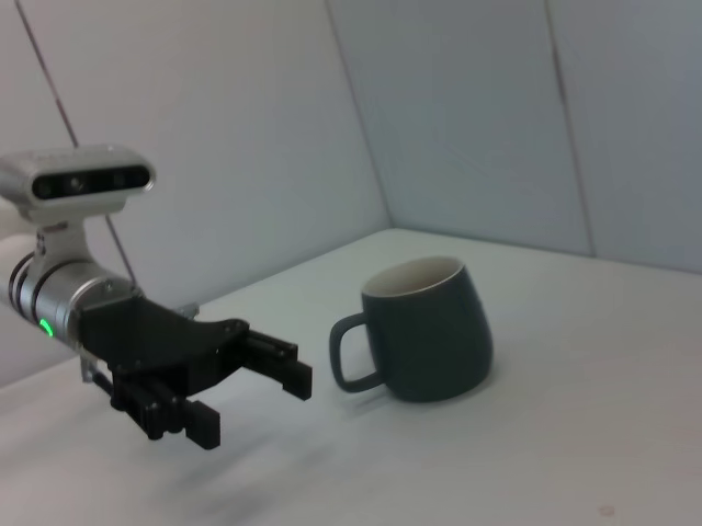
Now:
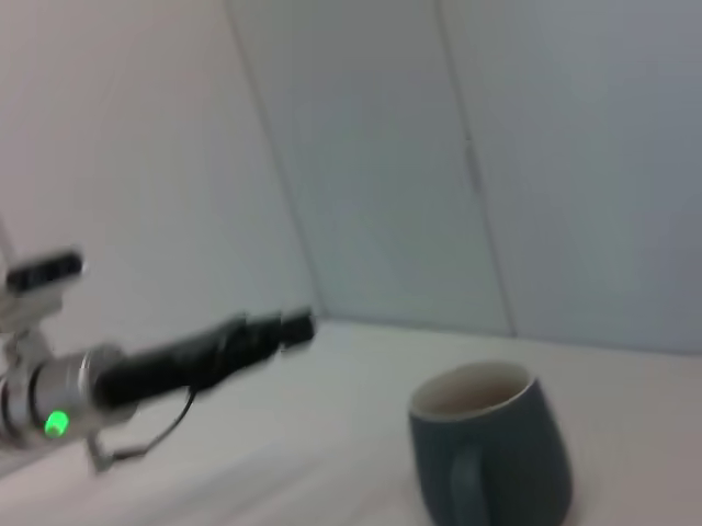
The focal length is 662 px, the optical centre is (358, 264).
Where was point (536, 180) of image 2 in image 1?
[636, 87]
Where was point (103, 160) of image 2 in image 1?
[170, 54]
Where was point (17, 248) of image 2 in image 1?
[86, 142]
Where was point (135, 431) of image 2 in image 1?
hidden
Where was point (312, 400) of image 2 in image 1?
hidden
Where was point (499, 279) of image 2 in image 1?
[581, 198]
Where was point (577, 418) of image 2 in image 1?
[657, 351]
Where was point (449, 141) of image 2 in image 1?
[538, 41]
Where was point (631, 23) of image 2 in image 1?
out of view
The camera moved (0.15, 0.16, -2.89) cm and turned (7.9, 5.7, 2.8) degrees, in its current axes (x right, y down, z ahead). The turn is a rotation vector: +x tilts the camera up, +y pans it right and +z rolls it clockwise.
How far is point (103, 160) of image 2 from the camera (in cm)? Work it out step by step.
Match in image 1: (170, 54)
Lens distortion: small
Corrected for the turn = (170, 54) rotated by (-7.9, -5.7, -2.8) degrees = (96, 156)
Disparity in x = 96 - 103 = -7 px, too small to triangulate
Depth: about 86.5 cm
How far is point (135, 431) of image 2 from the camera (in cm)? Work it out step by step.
Match in image 1: hidden, so can't triangulate
Depth: about 78.1 cm
